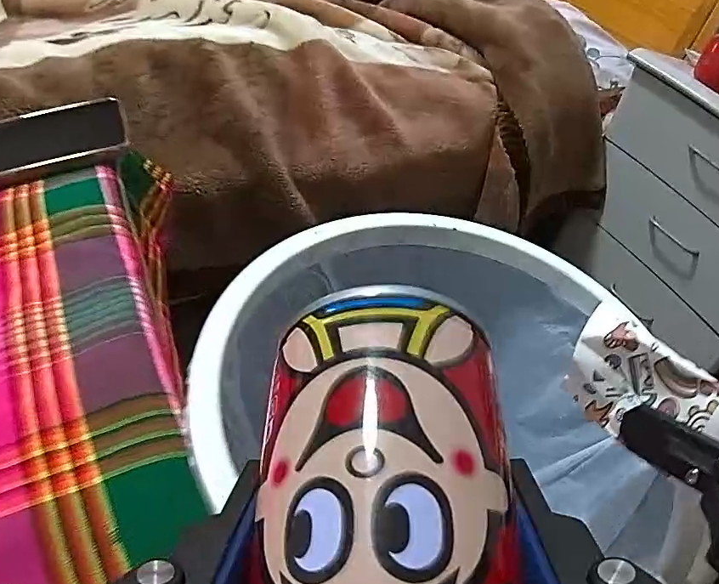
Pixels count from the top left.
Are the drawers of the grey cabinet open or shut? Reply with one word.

Shut

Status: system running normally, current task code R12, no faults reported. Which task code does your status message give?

The current task code is R12.

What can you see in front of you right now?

I see a red container with a cartoon face held upside down over a white-rimmed bin with a grey liner, with a plaid cloth on the left, a brown blanket behind and grey drawers on the right.

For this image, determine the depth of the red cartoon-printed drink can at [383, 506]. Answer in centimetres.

7.4 centimeters

